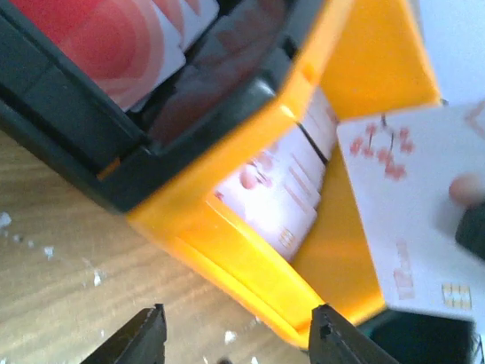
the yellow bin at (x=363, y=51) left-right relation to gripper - right
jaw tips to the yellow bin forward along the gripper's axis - 160 mm
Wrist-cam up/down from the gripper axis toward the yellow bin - up
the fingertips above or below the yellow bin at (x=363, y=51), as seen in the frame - below
